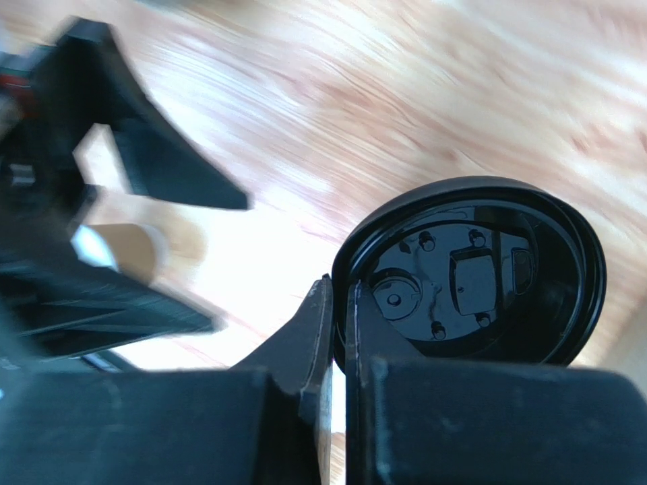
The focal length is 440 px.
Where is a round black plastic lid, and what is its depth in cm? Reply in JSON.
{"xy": [474, 254], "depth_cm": 14.7}
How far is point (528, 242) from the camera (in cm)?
14.6
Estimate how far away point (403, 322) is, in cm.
15.1
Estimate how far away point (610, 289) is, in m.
0.349
